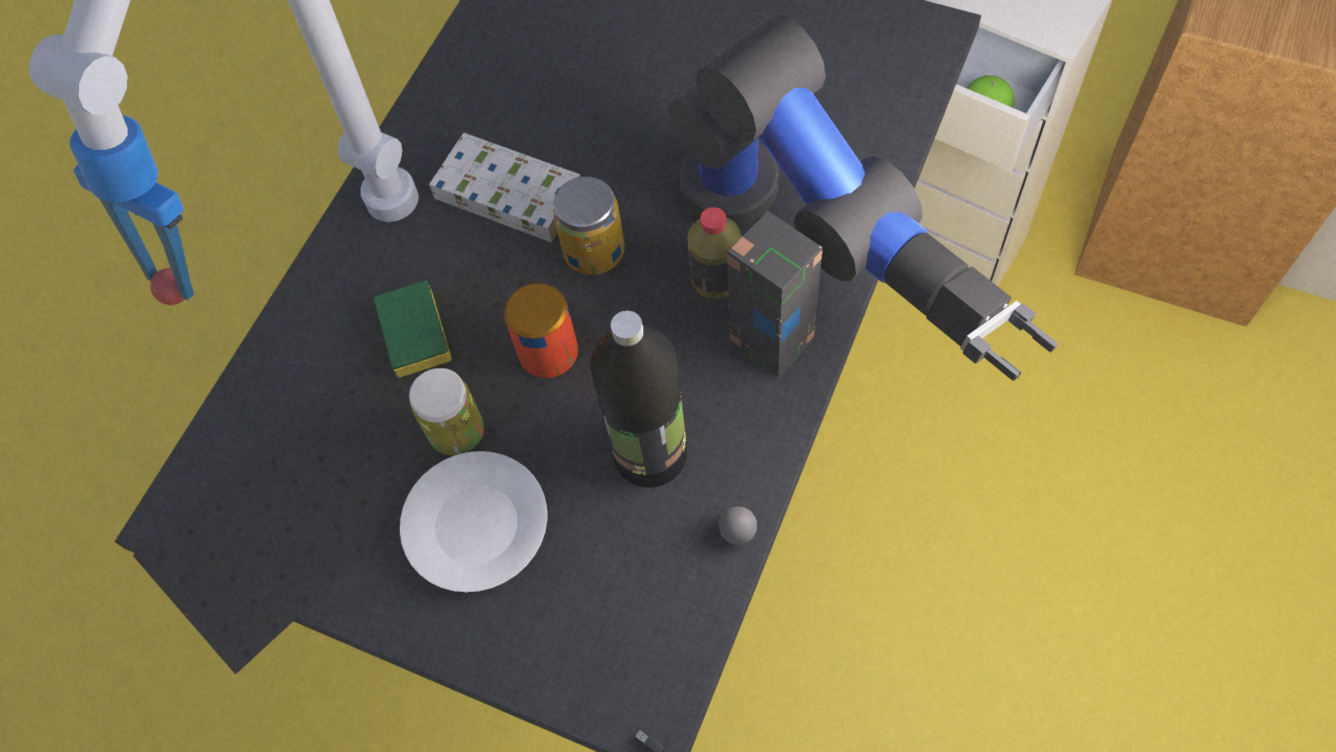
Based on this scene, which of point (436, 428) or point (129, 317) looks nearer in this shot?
point (436, 428)

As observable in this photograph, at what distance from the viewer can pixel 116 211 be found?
1226 mm

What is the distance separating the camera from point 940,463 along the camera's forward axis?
2.314m

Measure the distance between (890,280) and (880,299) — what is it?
3.826 feet

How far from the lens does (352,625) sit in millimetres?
1373

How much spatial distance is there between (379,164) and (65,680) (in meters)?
1.312

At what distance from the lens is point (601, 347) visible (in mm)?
1218

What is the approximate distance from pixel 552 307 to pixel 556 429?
0.152 metres

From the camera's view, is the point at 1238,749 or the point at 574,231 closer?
the point at 574,231

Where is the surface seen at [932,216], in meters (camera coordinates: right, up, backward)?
(0.505, 0.305, -2.333)

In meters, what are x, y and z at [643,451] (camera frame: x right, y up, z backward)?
(-0.026, -0.083, -1.332)

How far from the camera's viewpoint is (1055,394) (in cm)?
236.4

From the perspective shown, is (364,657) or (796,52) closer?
(796,52)

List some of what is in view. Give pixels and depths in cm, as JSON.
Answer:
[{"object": "sponge", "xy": [412, 328], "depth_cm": 150.9}, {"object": "jar", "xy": [589, 225], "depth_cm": 146.4}]

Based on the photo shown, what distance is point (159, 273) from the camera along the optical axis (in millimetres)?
1289

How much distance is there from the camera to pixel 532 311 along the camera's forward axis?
1.415 m

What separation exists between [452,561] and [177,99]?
1.895 m

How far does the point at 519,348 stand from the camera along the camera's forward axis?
4.739 feet
